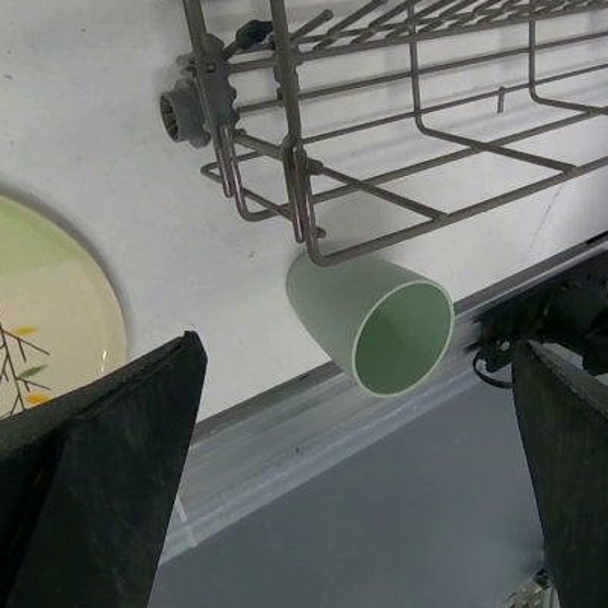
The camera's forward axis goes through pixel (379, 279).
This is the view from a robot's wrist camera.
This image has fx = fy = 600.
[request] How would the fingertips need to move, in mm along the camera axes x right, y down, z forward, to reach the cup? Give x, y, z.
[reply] (26, 10, 248)
